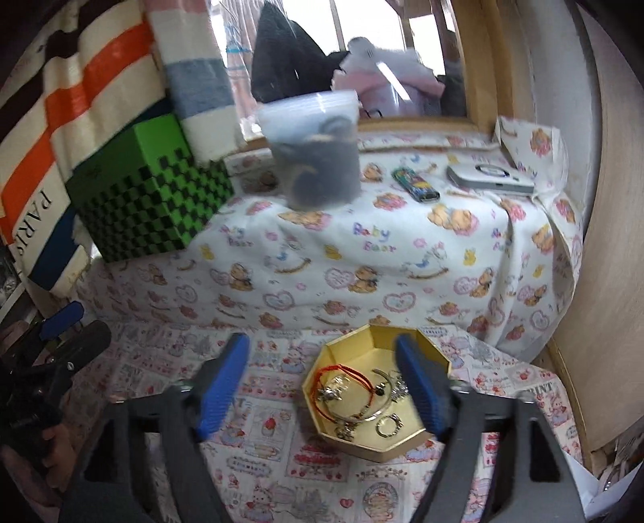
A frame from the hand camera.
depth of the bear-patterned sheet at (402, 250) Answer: 206 mm
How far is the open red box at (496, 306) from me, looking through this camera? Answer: No open red box in view, so I can't say.
